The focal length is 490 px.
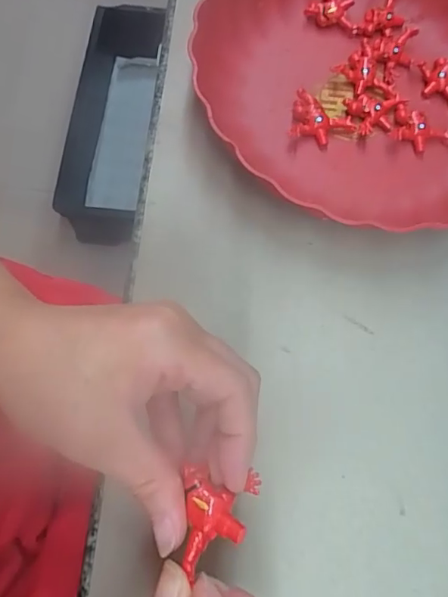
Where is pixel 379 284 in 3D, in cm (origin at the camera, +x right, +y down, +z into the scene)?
(10.3, -1.0, 32.3)

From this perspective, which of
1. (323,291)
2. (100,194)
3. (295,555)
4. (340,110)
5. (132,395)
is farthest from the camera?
(100,194)

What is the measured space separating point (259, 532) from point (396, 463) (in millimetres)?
88

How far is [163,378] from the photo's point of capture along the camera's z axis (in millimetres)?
198

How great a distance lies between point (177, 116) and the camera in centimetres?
34.8

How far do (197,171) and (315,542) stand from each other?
23.6 centimetres

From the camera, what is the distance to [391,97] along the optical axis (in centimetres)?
34.8

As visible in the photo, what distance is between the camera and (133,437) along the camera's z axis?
0.200 metres

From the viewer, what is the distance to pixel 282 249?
12.78 inches

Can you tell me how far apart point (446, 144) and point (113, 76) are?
3.454 ft

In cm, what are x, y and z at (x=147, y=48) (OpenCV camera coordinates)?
(-18.3, -60.4, 113.5)

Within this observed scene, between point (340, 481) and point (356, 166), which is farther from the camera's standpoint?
point (356, 166)

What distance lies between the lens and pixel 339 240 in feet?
1.074

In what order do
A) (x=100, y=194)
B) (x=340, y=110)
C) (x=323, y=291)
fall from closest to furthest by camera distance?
(x=323, y=291)
(x=340, y=110)
(x=100, y=194)

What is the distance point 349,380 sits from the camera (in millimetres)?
311

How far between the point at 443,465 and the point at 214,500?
0.160 m

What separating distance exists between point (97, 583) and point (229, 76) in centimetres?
32.9

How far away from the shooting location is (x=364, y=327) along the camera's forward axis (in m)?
0.317

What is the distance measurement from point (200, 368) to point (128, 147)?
105.2 centimetres

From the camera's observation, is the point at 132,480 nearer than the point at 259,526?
Yes

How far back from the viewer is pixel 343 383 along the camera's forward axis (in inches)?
12.21

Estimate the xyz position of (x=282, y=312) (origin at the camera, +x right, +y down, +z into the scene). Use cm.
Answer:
(3.8, 0.8, 31.6)
